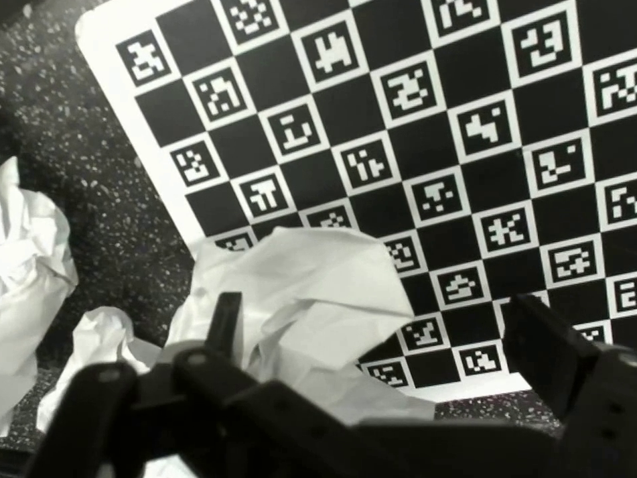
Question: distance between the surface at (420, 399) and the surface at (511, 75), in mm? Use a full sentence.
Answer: The segment joining the surface at (420, 399) and the surface at (511, 75) has a length of 142 mm.

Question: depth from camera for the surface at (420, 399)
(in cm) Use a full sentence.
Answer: The estimated depth of the surface at (420, 399) from the camera is 22.6 cm.

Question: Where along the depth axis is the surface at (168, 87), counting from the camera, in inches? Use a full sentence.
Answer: The camera is separated from the surface at (168, 87) by 6.6 in.

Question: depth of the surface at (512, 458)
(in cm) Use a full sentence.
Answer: Relative to the camera, the surface at (512, 458) sits at a depth of 8.9 cm.

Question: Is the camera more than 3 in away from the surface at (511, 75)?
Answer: yes

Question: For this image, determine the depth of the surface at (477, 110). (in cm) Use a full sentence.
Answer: The surface at (477, 110) has a depth from the camera of 16.3 cm.

